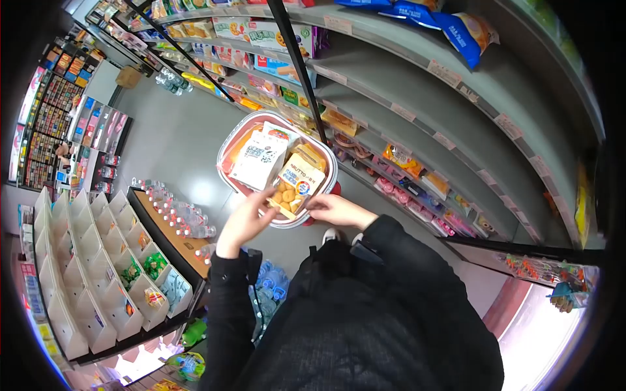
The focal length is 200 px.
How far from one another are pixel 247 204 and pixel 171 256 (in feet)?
3.604

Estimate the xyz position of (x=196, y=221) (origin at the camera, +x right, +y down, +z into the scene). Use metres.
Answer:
(-0.878, 0.248, 1.414)

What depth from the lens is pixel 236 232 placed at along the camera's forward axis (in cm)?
32.4

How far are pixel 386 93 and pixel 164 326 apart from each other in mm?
1564

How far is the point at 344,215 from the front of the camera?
1.169ft

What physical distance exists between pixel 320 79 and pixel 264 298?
1151mm

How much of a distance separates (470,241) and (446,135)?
2.665 ft

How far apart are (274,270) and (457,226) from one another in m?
1.147

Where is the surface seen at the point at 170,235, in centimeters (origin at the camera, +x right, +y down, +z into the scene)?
(-96.9, 31.9, 117.0)

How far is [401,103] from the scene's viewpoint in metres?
0.382

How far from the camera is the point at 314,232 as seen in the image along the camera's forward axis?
138.8 cm

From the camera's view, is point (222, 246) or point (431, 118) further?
point (431, 118)

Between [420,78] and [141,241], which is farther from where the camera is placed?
[141,241]

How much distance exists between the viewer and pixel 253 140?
1.991 ft

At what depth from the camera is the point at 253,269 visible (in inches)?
14.11

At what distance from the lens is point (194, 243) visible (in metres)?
1.319

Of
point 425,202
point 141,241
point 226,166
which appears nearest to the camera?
point 226,166

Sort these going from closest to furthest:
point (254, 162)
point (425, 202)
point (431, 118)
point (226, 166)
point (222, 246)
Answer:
point (222, 246) → point (431, 118) → point (254, 162) → point (226, 166) → point (425, 202)

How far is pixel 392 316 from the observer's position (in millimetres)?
217

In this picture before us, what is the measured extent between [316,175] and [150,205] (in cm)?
150.0

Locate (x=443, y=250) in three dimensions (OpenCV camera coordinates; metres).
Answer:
(1.036, 0.450, 1.196)

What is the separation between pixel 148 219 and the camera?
1128mm

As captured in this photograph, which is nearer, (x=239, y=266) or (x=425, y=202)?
(x=239, y=266)
